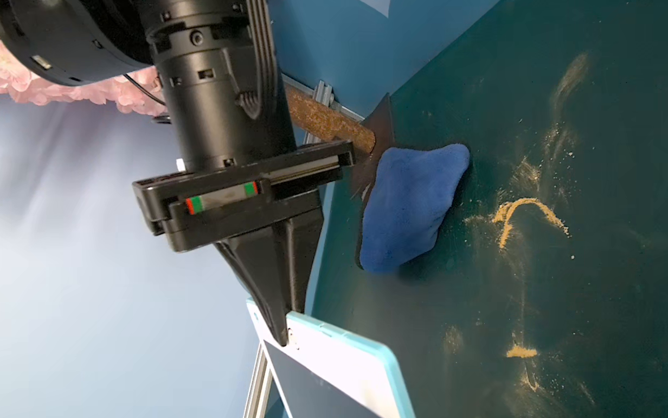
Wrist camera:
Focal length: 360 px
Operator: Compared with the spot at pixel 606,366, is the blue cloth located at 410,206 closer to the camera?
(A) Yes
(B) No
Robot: (B)
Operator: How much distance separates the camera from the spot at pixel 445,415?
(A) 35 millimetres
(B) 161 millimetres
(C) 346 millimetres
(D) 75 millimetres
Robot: (C)
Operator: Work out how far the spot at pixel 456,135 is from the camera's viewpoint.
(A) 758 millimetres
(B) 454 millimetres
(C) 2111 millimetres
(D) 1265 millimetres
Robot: (B)
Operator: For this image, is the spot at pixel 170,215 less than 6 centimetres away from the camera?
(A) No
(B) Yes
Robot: (A)
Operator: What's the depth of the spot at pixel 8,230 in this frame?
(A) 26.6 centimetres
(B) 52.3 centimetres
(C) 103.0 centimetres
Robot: (B)
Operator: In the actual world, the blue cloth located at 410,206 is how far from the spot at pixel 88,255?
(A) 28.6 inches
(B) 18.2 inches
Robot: (B)
